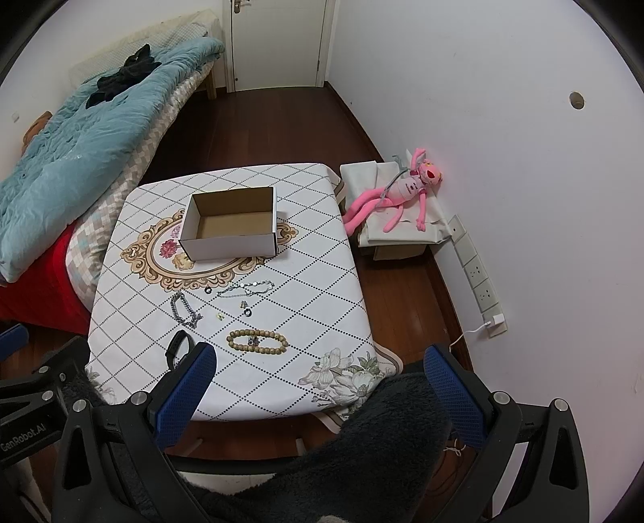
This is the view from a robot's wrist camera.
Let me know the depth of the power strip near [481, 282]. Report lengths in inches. approximately 27.1 in
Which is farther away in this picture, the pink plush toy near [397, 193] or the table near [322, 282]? the pink plush toy
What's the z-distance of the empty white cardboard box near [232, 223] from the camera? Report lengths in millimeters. approximately 490 mm
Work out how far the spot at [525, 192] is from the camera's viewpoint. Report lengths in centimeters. approximately 46.5 cm
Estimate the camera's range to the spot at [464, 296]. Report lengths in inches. approximately 30.9 in
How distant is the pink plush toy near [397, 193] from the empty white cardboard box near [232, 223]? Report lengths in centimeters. approximately 64.5 cm
